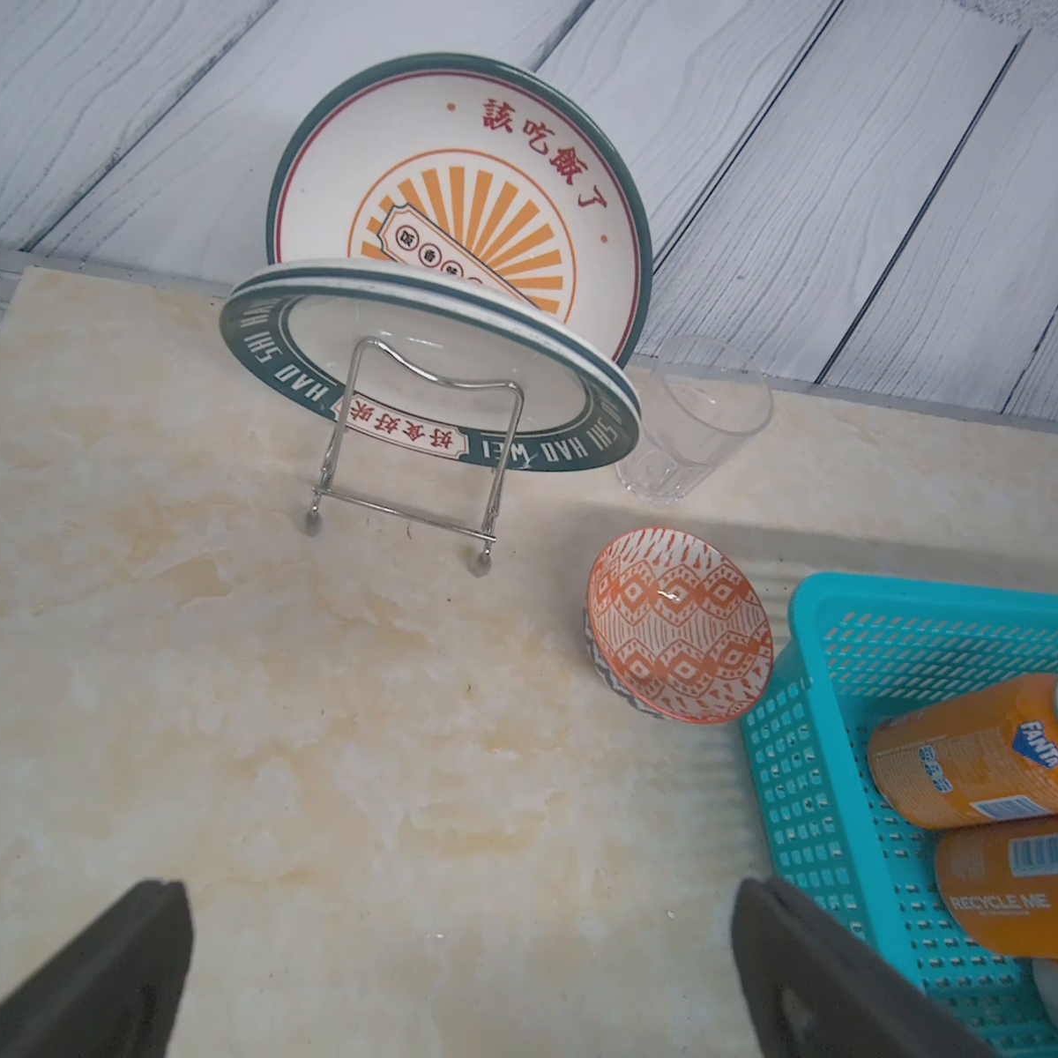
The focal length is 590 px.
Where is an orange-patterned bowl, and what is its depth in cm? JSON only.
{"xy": [674, 622], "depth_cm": 38.7}
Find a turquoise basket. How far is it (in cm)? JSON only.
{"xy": [891, 644], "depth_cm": 34.9}
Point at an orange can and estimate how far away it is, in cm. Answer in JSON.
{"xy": [1032, 747], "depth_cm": 29.3}
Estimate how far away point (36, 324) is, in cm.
40.3
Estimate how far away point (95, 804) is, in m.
0.287
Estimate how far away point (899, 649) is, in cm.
35.4
